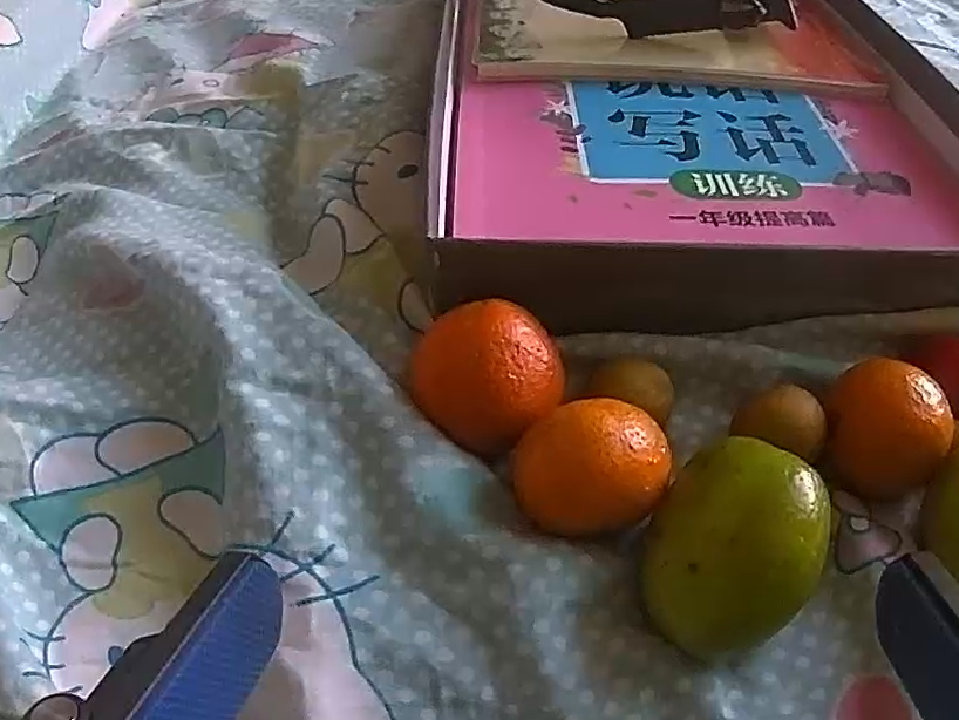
Operator: If someone pokes the right side of the orange at x=484, y=368 from the camera's perspective, does it slide farther or closer with respect to the red fruit at x=953, y=358?
Robot: Farther
Operator: Which word wrongly describes where the orange at x=484, y=368 is relative to the red fruit at x=953, y=358, left or right?
Robot: Right
